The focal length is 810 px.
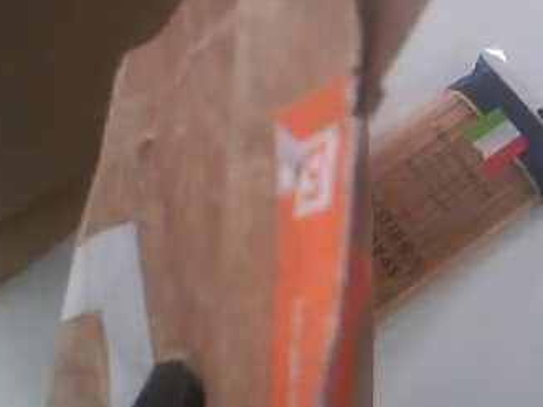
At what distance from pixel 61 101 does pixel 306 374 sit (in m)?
0.251

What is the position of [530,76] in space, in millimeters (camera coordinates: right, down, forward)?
(170, -83, 549)

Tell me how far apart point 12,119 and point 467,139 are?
28.6 centimetres

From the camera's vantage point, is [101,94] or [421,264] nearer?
[101,94]

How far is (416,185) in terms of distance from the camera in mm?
474

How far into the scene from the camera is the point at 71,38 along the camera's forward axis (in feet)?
0.924

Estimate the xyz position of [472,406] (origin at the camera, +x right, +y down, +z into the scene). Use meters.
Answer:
(0.112, 0.114, 0.459)

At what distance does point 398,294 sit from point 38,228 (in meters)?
0.197

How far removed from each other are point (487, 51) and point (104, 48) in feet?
1.059

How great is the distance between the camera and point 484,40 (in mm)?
556

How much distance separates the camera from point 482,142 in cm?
49.0

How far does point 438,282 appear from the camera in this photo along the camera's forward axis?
48.5cm

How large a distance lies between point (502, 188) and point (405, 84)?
0.328 ft

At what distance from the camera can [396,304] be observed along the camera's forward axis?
45.4cm

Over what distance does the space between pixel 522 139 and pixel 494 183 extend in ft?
0.117

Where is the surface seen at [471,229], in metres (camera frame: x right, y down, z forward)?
(0.114, 0.015, 0.470)

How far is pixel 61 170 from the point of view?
1.212 ft

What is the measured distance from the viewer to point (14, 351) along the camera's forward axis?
438mm

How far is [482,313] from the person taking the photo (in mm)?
481

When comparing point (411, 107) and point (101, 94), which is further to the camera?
point (411, 107)
